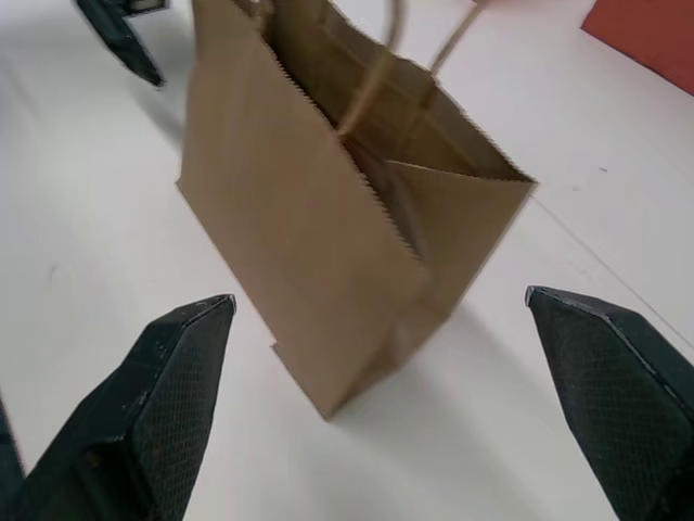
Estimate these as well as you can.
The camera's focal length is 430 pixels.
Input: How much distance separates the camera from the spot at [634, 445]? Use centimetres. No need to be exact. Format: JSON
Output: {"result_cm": 7}
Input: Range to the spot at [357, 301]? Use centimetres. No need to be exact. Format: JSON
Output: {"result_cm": 16}
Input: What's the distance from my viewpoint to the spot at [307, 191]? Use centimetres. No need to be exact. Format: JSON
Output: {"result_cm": 17}
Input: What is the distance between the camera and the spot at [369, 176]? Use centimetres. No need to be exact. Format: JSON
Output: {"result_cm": 16}
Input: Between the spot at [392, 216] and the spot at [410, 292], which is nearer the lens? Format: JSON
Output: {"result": "spot at [410, 292]"}
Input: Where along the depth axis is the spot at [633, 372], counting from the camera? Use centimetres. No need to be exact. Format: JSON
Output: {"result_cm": 7}
